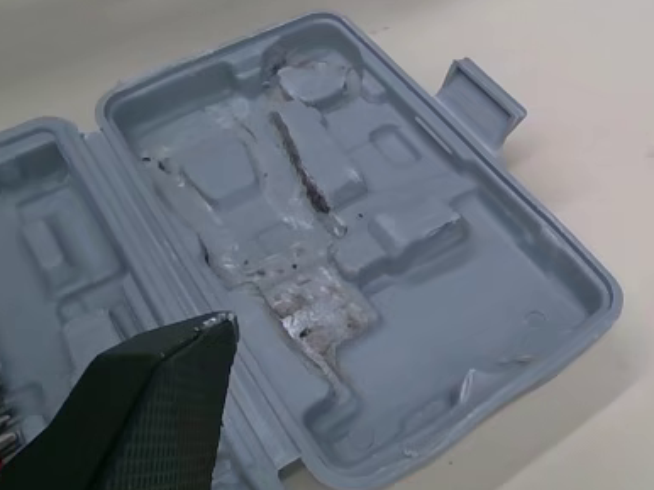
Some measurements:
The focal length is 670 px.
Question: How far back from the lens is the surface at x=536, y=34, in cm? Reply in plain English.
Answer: The range from the camera to the surface at x=536, y=34 is 33.4 cm.

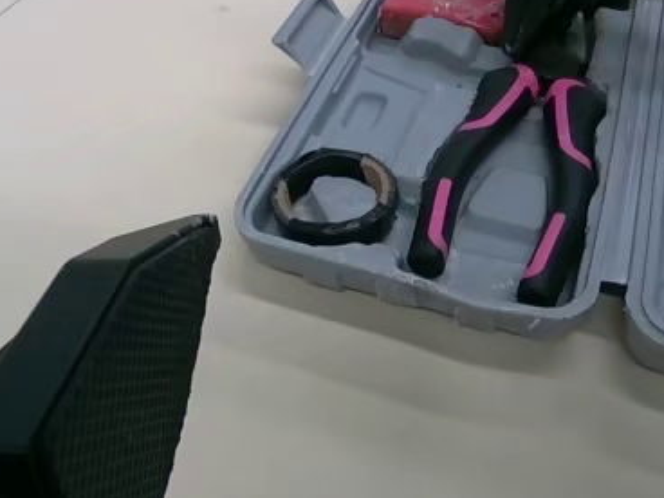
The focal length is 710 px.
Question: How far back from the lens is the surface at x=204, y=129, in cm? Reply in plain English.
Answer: The range from the camera to the surface at x=204, y=129 is 29.4 cm.

